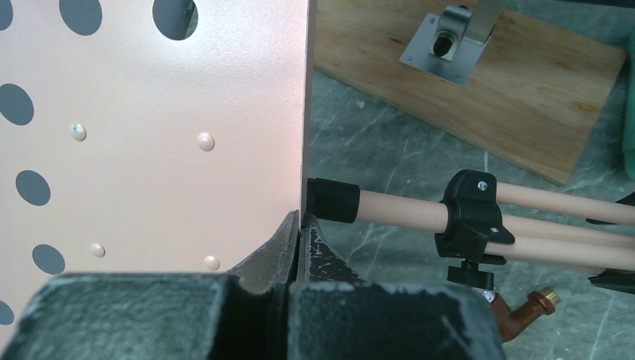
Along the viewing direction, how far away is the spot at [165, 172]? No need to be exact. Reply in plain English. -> Seen from the camera, the spot at [165, 172] lies at a depth of 15cm.
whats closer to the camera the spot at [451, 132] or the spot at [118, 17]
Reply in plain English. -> Of the two, the spot at [451, 132] and the spot at [118, 17], the one nearest the camera is the spot at [118, 17].
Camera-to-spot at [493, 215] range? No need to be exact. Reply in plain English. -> The distance from the camera to the spot at [493, 215] comes out to 19cm.
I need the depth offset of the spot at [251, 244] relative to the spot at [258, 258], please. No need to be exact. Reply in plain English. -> The range offset of the spot at [251, 244] beyond the spot at [258, 258] is 7cm.
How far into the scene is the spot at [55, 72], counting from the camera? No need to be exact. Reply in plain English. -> The distance between the lens and the spot at [55, 72] is 15cm.
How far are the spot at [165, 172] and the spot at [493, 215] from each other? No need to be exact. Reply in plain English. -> The spot at [165, 172] and the spot at [493, 215] sit about 18cm from each other.
